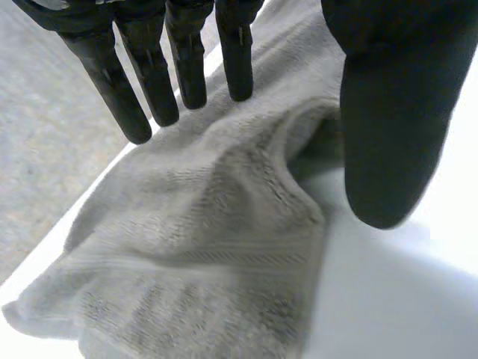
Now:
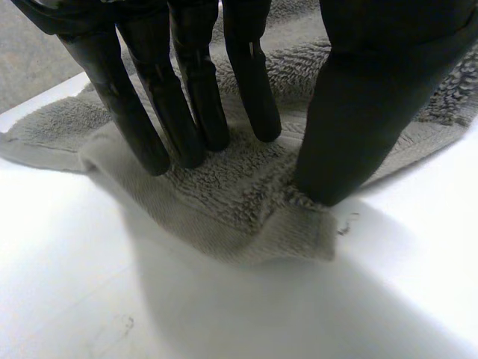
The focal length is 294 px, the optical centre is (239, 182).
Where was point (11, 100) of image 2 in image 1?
[26, 248]
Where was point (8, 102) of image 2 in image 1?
[24, 251]
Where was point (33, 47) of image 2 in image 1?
[31, 198]
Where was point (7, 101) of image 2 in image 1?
[23, 250]
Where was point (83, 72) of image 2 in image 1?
[78, 200]
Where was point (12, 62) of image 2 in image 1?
[18, 217]
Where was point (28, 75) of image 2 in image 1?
[33, 222]
